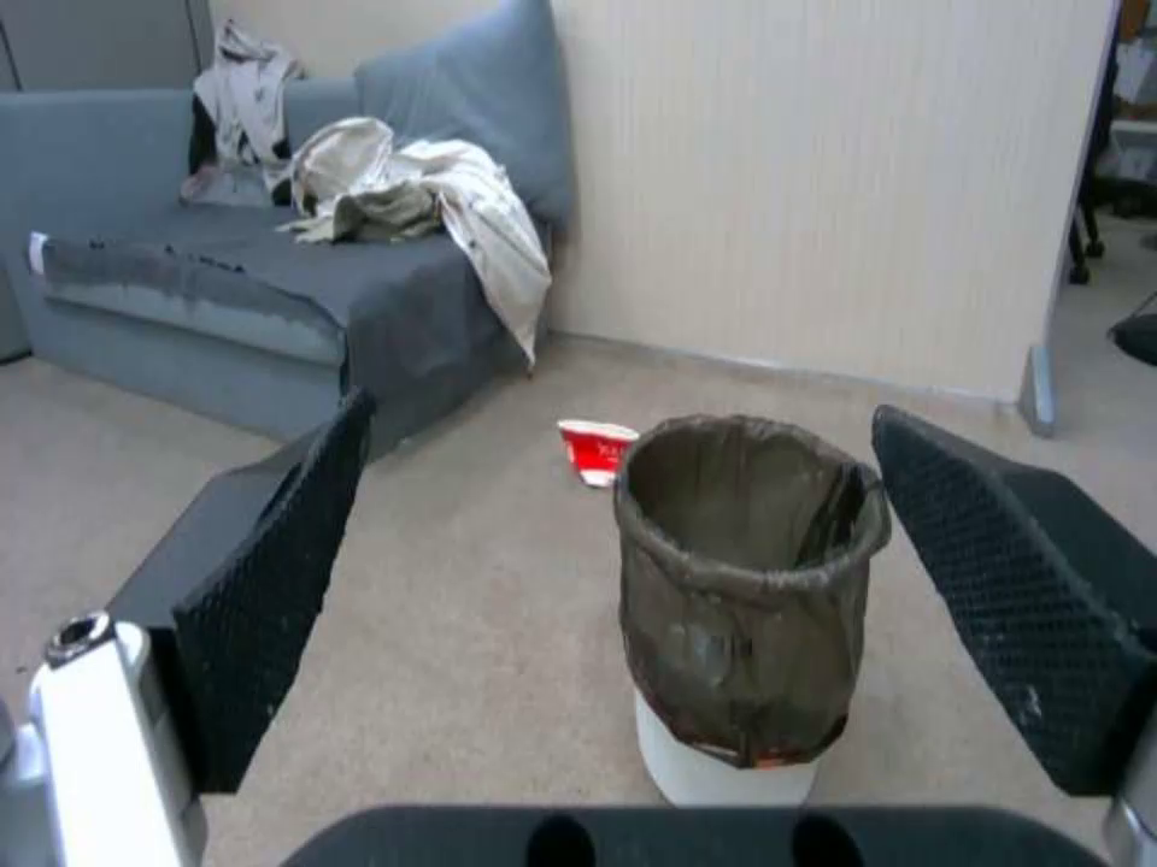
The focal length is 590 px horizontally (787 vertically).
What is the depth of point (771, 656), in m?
0.481
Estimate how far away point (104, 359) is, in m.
1.539
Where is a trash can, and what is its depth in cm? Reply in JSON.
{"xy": [753, 525], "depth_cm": 67.4}
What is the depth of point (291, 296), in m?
1.067
